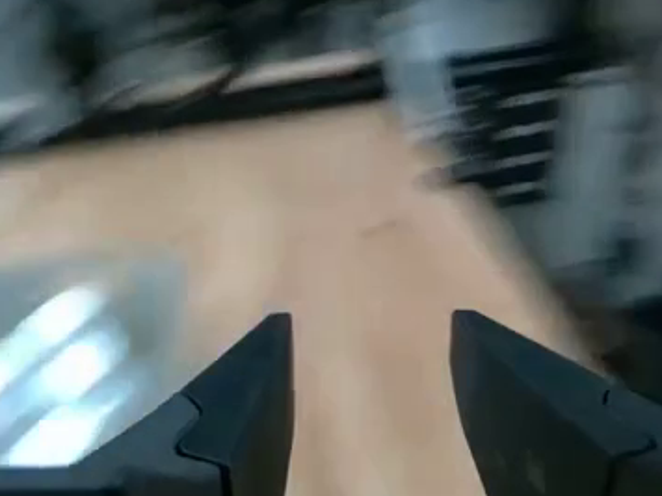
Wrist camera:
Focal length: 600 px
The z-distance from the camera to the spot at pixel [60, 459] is 26 centimetres.
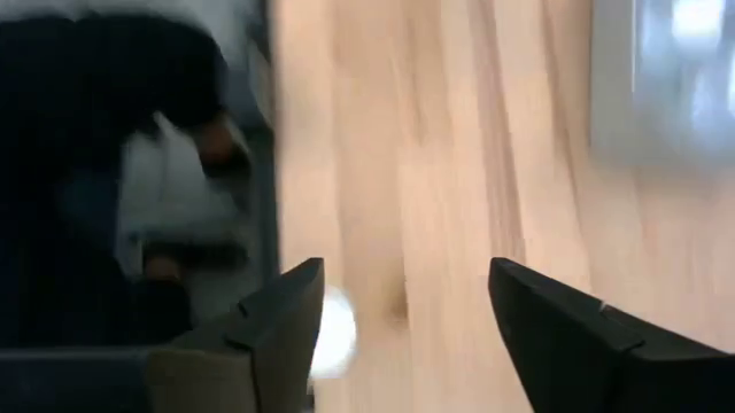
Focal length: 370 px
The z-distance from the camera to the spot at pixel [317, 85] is 30 centimetres.
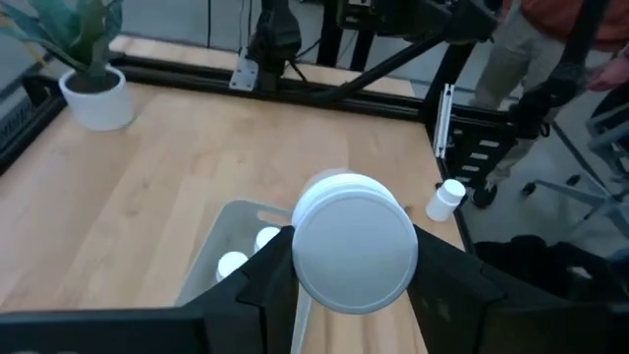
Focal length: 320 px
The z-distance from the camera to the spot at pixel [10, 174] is 47 centimetres.
